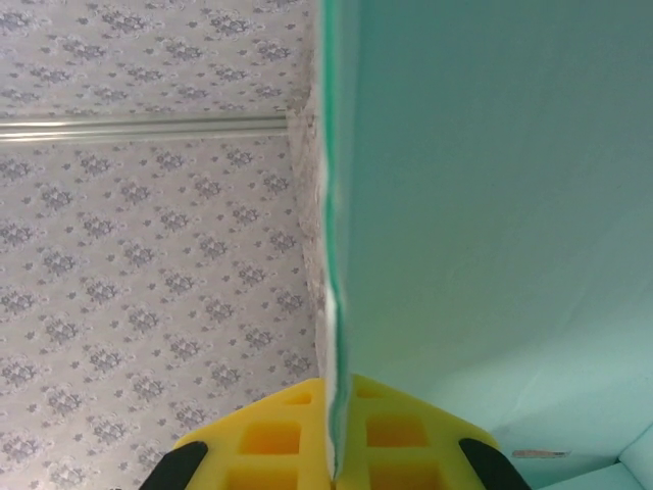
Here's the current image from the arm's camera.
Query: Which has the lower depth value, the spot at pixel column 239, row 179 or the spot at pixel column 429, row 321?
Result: The spot at pixel column 429, row 321
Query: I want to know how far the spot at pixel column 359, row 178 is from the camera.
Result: 13 centimeters
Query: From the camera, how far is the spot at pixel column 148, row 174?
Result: 73 centimeters
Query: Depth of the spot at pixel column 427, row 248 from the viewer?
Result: 13 centimeters
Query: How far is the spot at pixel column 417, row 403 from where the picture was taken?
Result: 8 centimeters
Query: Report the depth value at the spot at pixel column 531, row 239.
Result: 12 centimeters
